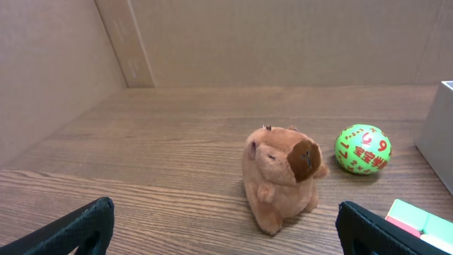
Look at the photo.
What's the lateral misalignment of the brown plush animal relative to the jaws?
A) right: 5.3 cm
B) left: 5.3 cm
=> A)
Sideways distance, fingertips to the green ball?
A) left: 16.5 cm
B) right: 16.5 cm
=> B)
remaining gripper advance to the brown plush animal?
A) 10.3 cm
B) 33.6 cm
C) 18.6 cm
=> A)
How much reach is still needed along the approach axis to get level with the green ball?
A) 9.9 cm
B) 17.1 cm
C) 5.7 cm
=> B)
